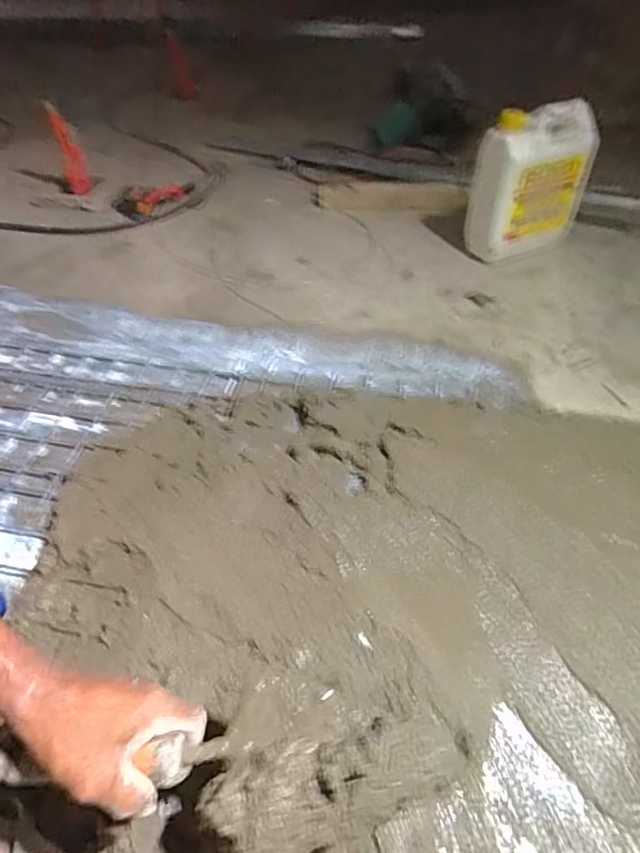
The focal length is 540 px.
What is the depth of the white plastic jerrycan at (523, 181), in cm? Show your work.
Endpoints: (553, 102), (502, 261)
Physical span: about 31.9 cm
Span in the image = sqrt((553 - 502)^2 + (261 - 102)^2) = 167 px
Distance = focal length * physical span / span in the image = 540 * 31.9 / 167 = 103.1 cm
